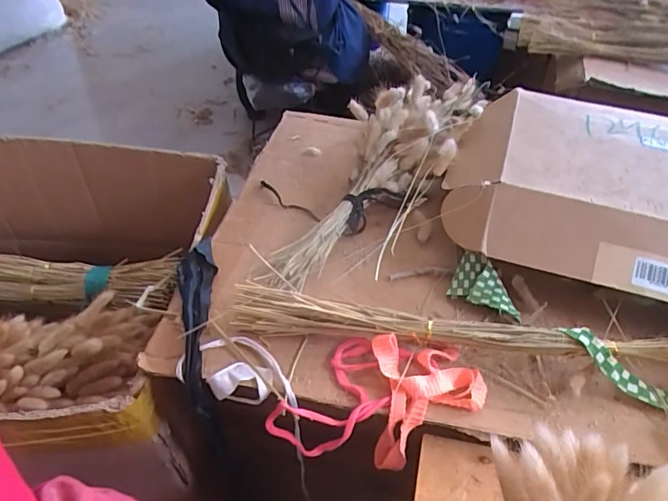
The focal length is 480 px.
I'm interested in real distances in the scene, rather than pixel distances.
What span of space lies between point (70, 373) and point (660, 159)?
68.5cm

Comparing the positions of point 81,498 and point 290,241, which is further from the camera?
point 290,241

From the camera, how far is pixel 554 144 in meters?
0.540

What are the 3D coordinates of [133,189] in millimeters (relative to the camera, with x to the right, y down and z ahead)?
(-320, -98, 810)

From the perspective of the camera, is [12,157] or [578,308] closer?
[578,308]

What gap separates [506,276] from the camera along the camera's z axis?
50.8 centimetres

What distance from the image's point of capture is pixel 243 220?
603 mm

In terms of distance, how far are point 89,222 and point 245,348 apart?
0.537 meters

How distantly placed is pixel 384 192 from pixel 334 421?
0.950 feet

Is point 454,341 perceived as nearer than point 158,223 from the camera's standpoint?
Yes

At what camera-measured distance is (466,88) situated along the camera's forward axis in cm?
64.3

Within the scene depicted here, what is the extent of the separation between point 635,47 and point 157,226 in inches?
36.62

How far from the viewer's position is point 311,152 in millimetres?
643

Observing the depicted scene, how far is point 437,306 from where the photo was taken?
0.505 meters

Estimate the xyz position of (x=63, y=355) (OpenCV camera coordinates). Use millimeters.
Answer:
(-278, 110, 525)

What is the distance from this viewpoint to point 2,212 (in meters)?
0.845

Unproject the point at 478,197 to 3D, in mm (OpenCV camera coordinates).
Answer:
(152, -55, 497)

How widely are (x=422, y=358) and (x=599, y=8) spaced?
101.3 cm

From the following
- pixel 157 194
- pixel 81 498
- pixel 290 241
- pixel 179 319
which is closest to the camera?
pixel 81 498

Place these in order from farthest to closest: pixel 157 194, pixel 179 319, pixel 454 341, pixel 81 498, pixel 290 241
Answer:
pixel 157 194, pixel 290 241, pixel 179 319, pixel 454 341, pixel 81 498

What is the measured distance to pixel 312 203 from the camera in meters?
0.625

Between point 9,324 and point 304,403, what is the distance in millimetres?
342

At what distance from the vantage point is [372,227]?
0.594 meters
